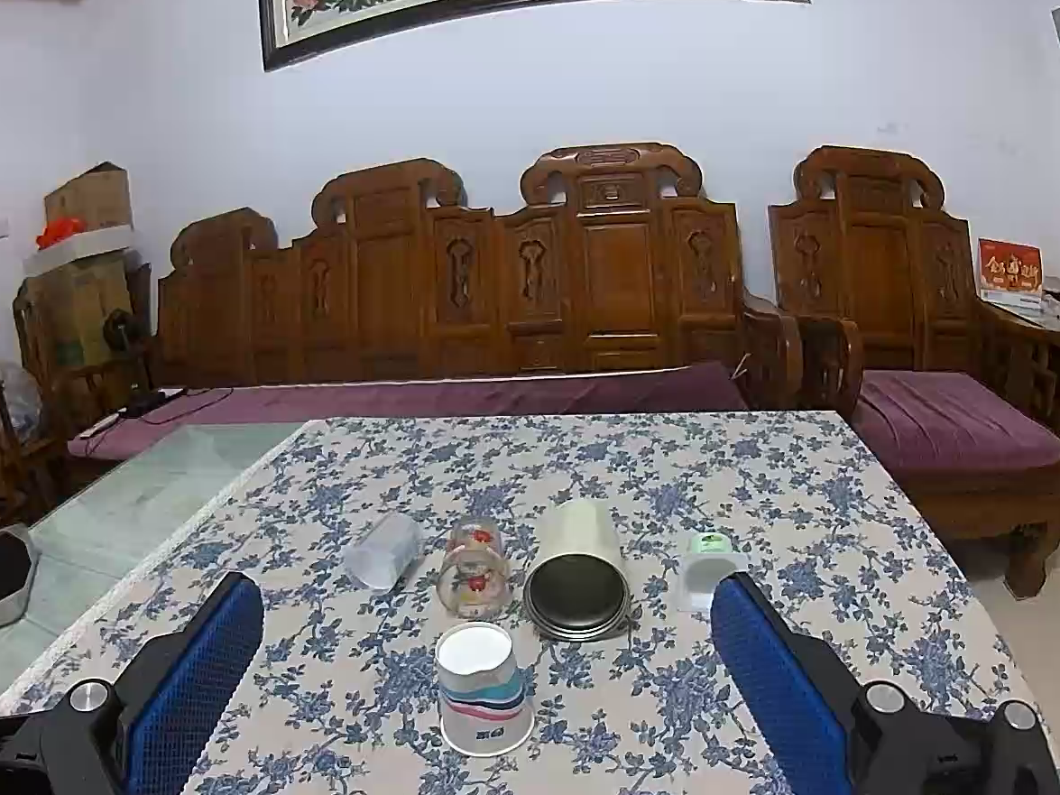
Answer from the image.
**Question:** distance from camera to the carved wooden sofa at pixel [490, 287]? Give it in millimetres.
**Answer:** 1626

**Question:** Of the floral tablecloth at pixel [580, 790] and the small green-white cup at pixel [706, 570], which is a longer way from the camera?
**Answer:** small green-white cup

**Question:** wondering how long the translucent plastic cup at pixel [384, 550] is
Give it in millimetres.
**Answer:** 93

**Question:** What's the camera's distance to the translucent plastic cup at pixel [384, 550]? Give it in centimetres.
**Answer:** 55.6

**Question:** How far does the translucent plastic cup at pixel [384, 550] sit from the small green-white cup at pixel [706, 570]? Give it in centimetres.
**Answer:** 31.8

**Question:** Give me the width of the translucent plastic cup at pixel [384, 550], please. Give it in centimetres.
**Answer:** 6.1

